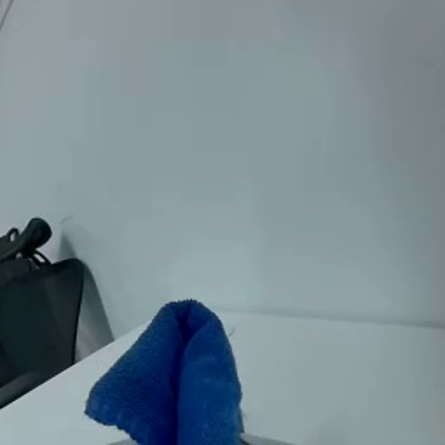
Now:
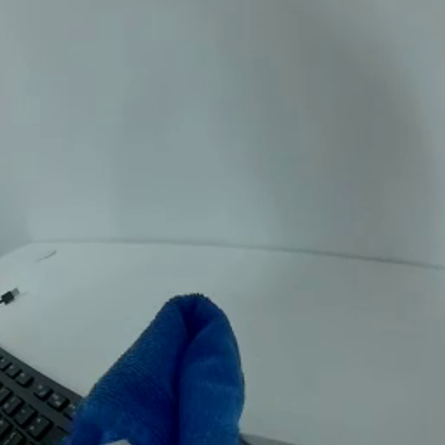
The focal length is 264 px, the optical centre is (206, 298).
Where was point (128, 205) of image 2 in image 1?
[357, 272]
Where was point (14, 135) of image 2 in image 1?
[163, 173]
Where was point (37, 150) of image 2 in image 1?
[201, 193]
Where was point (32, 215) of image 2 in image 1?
[181, 275]
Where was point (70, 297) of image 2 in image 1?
[359, 436]
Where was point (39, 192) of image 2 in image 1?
[197, 247]
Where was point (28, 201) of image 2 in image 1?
[178, 257]
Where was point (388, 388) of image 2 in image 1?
out of view
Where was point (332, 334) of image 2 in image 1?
out of view
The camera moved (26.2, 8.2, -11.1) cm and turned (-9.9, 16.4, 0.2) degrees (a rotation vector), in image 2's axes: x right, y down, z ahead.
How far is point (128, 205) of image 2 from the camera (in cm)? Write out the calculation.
Match in image 1: (357, 272)
Lens distortion: too large to triangulate
Depth by eye ≈ 49.1 cm
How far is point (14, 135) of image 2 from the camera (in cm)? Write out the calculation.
Match in image 1: (163, 173)
Lens distortion: too large to triangulate
Depth by eye ≈ 51.1 cm
